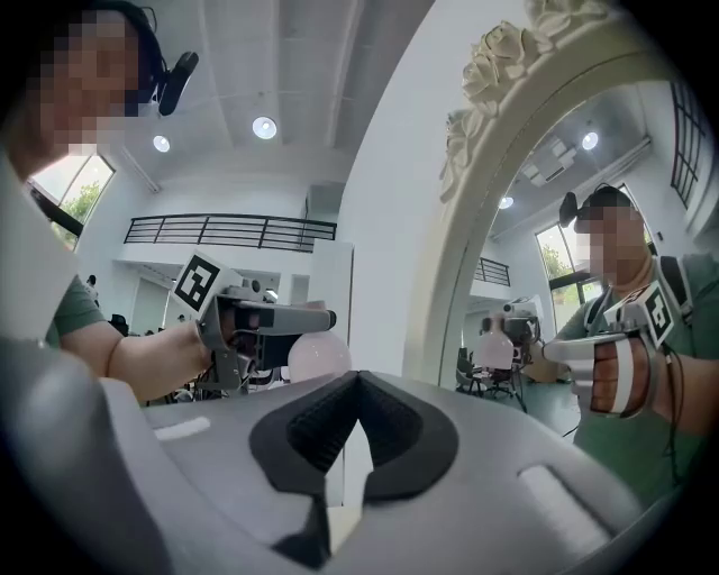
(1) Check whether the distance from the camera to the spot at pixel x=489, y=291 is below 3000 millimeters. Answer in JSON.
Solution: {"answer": false}
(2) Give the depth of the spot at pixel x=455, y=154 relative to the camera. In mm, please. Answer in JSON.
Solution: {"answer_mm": 139}
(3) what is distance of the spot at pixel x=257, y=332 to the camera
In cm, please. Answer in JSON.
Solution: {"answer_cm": 15.4}
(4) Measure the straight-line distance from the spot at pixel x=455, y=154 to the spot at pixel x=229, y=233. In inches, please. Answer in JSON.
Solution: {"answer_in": 170.2}
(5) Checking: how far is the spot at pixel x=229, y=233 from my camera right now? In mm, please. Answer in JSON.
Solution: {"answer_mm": 3116}
